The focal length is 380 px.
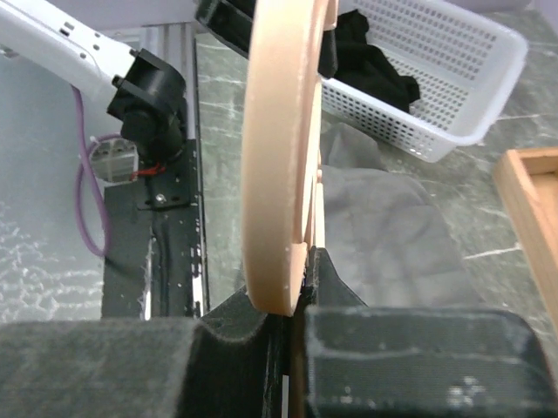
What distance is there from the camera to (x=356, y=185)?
1.415 ft

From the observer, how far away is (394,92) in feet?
1.796

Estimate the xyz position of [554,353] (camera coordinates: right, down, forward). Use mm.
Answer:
(328, 172, 415)

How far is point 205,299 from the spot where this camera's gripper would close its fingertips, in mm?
348

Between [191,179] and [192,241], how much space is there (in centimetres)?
9.5

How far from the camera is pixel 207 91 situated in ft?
2.097

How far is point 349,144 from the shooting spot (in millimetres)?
524

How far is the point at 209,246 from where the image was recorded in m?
0.504

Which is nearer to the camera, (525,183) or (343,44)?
(525,183)

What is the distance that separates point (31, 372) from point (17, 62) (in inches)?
31.92

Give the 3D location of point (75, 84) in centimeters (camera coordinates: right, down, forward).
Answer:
(-22.4, -13.8, 44.1)

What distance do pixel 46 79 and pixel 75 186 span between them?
0.233m

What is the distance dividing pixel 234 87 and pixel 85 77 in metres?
0.259

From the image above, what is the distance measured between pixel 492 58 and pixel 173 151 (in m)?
0.513

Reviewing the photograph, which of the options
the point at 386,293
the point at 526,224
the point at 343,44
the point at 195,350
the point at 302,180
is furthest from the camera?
the point at 343,44

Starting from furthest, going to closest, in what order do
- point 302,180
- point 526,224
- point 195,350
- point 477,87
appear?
1. point 477,87
2. point 526,224
3. point 302,180
4. point 195,350

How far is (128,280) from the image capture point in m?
0.480

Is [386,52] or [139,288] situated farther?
[386,52]

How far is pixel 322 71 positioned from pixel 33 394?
0.313 meters

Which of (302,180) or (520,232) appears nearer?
(302,180)

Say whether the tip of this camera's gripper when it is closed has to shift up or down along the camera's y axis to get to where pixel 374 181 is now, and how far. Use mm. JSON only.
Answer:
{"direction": "up", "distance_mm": 51}

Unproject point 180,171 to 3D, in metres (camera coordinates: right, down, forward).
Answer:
(-0.137, -0.053, 0.552)

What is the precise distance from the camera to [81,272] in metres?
0.490

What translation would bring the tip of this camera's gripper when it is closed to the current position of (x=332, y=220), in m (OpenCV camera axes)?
(0.050, -0.005, 0.273)

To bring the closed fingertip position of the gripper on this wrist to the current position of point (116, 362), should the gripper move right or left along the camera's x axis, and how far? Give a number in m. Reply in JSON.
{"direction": "left", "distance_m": 0.024}

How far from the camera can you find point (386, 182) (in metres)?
0.454

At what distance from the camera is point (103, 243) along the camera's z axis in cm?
50.9
